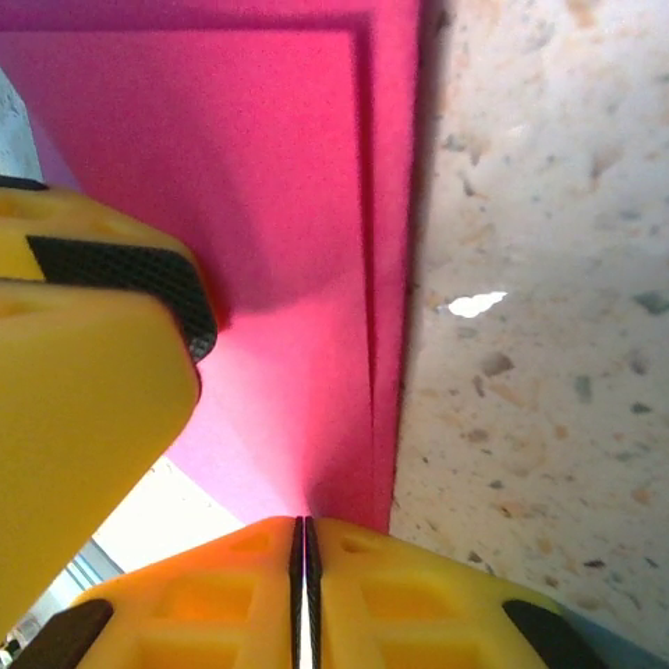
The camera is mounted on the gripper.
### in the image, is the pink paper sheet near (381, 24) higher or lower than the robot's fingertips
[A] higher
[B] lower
A

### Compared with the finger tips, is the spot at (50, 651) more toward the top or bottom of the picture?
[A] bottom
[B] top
A

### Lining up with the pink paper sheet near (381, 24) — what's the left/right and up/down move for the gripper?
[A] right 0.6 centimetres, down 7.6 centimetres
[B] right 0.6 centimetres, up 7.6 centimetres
B

